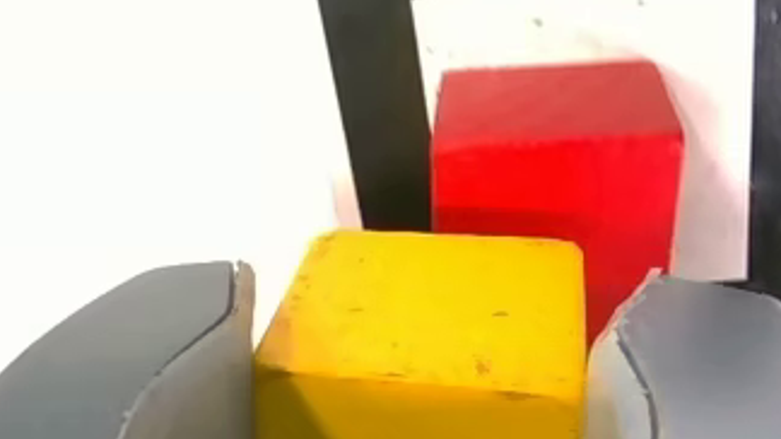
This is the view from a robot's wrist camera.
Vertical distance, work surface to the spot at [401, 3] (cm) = 0.0
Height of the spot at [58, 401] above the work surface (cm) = 12.4
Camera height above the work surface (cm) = 19.2
